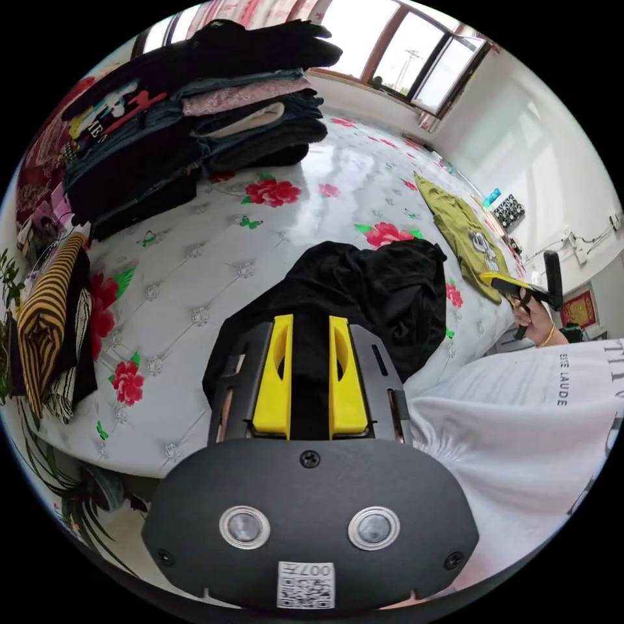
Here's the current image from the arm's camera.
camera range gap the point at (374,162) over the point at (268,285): 0.286 meters.
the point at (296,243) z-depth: 0.321 meters.
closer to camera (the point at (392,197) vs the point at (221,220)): The point at (221,220).
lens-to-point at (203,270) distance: 0.265 meters.
